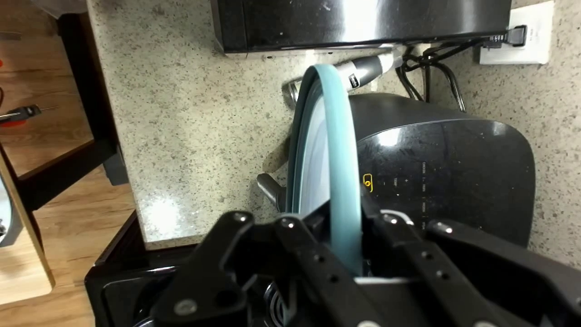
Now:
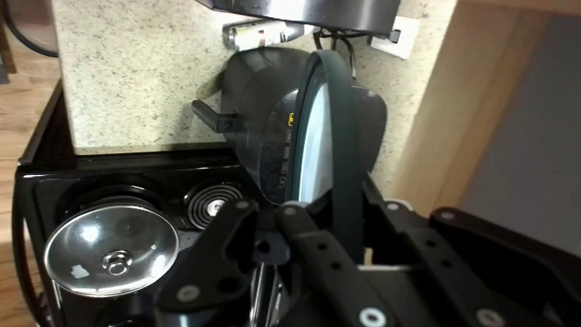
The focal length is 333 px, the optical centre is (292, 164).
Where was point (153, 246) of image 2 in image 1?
out of view
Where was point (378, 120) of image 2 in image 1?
[519, 166]
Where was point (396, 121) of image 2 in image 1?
[553, 164]
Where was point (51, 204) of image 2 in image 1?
[120, 308]
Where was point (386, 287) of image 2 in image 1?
on the gripper
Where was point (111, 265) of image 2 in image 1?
out of view
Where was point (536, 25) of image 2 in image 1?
out of view
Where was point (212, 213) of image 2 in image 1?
hidden
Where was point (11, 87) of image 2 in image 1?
hidden
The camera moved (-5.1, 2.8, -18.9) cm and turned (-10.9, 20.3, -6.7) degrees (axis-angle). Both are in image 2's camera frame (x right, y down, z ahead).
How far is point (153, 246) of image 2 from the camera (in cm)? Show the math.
Match in image 1: out of view, so can't triangulate
Estimated depth: about 79.6 cm
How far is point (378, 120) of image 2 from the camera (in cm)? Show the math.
Match in image 1: (519, 166)
Lens distortion: small
Corrected for the turn = (519, 166) rotated by (10.9, -20.3, 6.7) degrees = (378, 123)
Shift in y = 123 - 120 = 3 px, too small to triangulate
Estimated depth: about 64.3 cm
